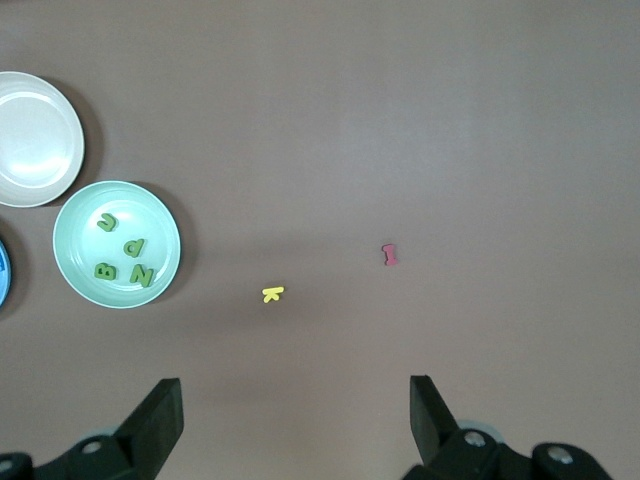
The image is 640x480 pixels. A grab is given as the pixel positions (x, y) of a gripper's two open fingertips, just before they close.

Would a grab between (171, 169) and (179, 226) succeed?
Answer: No

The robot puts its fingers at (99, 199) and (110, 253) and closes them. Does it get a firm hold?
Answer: No

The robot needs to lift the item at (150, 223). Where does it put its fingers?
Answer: [[104, 177], [121, 233]]

